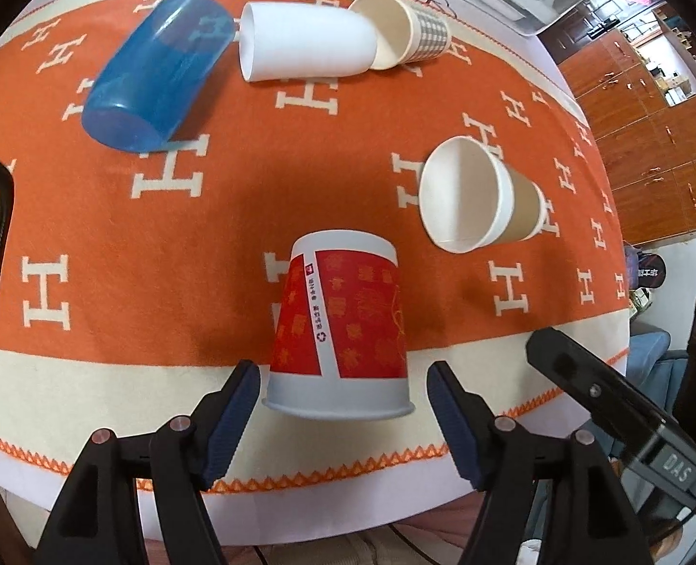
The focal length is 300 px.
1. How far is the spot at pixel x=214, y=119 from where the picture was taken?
Its depth is about 6.5 in.
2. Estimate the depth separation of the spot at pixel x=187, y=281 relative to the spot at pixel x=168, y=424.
The spot at pixel x=187, y=281 is farther by 3.1 in.
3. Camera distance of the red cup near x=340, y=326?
Around 4.5 in.
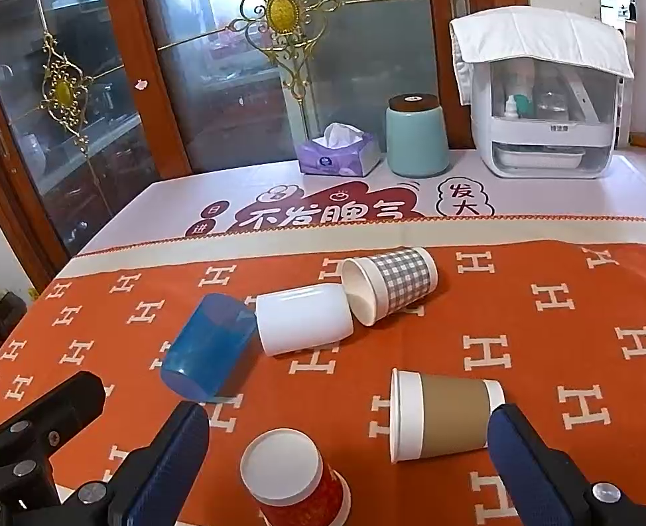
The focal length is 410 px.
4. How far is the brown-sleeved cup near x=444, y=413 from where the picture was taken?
Its depth is about 10.7 in.
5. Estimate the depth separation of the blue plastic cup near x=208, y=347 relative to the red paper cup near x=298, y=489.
The blue plastic cup near x=208, y=347 is farther by 6.5 in.
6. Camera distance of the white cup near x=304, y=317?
Around 15.9 in.
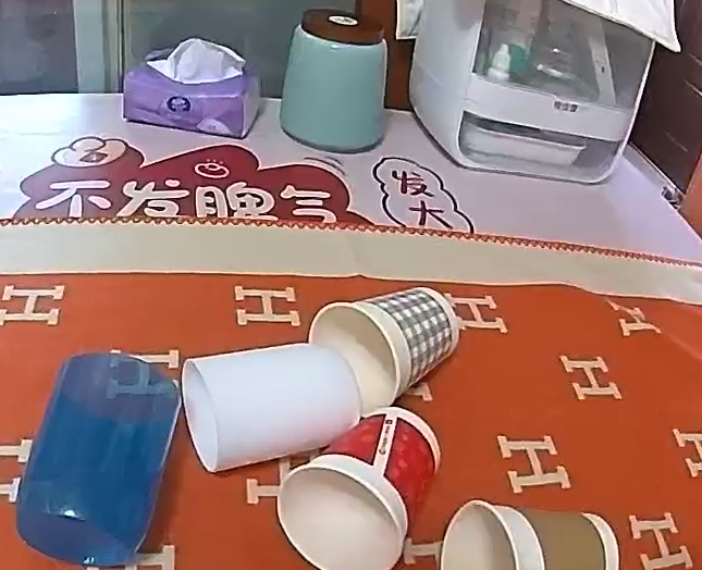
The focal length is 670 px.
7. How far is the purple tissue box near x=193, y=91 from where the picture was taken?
Its depth is about 27.6 in.
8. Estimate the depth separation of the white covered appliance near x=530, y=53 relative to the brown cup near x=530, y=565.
The white covered appliance near x=530, y=53 is farther by 16.3 in.
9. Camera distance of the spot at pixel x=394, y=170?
Around 28.9 in.
